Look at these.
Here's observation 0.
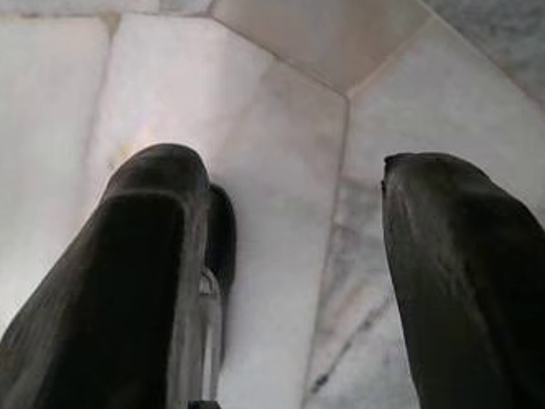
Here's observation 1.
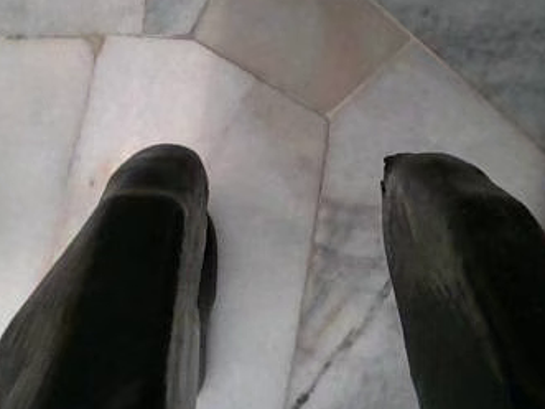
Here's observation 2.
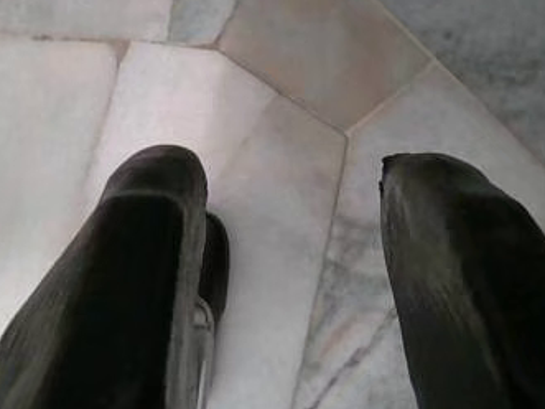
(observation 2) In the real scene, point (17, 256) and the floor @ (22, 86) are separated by 6.5 inches, point to point.
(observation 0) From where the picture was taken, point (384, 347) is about 26.1 inches away.
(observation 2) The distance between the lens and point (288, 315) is 26.0 inches.
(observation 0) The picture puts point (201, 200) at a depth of 3.7 inches.
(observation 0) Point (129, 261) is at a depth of 2.6 inches.
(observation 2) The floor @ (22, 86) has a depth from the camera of 24.6 inches.
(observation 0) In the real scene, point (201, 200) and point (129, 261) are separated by 1.2 inches, point to point.
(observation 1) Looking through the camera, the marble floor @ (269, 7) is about 24.6 inches away.
